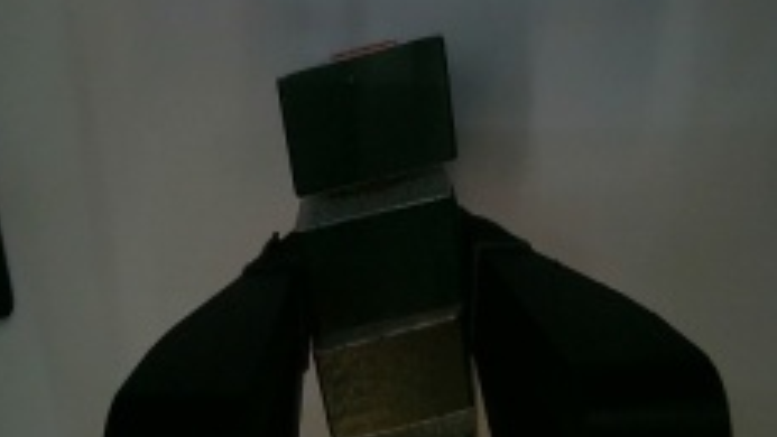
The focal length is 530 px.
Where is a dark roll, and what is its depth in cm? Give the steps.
Pixel: (371, 152)
Endpoints: (286, 137), (447, 101)
Apparent span = √((447 - 286)² + (137 - 101)²) = 165 px
Actual span ≈ 3.3 cm
Depth = focal length × actual span / apparent span = 530 × 3.3 / 165 = 10.6 cm
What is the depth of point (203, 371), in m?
0.080
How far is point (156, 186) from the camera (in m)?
0.170
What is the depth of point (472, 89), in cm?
14.8
